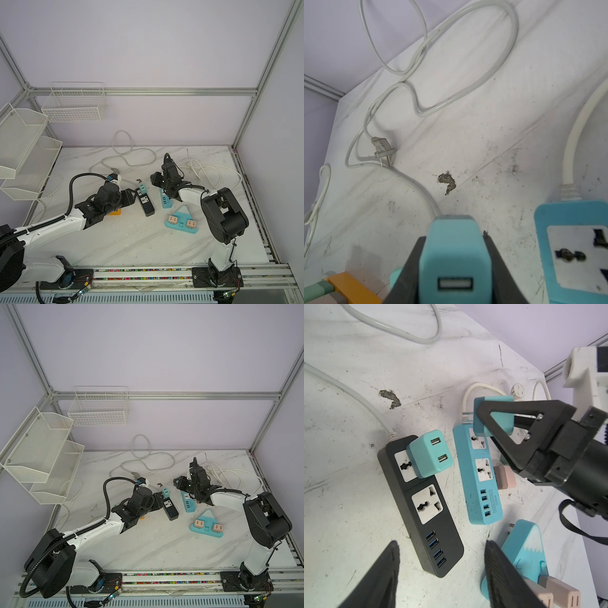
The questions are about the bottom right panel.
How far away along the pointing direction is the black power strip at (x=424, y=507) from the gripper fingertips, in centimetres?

9.6

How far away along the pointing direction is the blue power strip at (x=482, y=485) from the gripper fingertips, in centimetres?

15.7

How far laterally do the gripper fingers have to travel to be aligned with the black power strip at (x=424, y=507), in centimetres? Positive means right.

-2.3

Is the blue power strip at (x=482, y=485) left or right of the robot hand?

right

